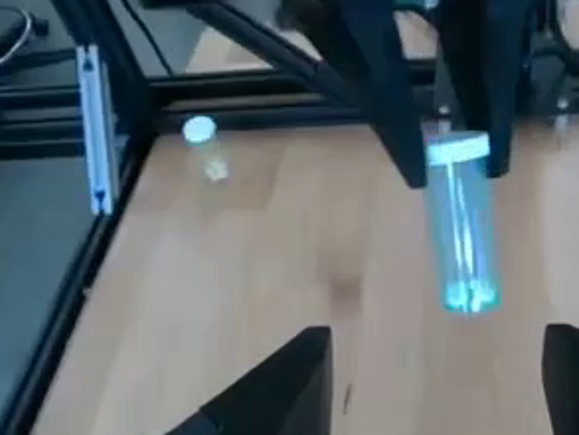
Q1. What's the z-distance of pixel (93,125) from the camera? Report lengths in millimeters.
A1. 618

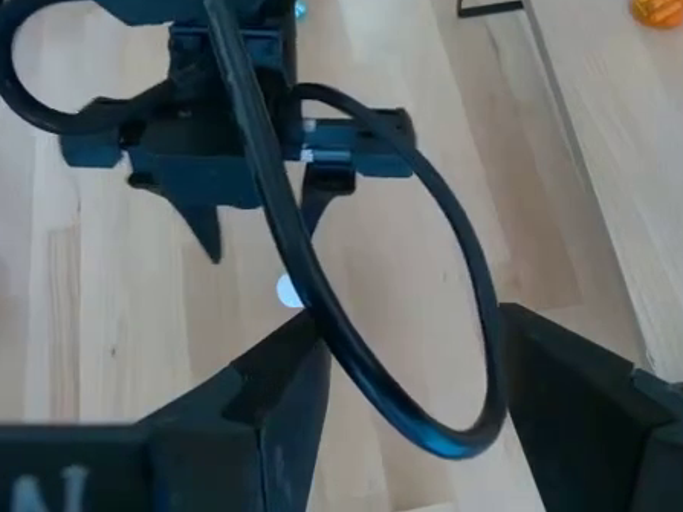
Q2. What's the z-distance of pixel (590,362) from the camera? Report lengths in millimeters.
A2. 75

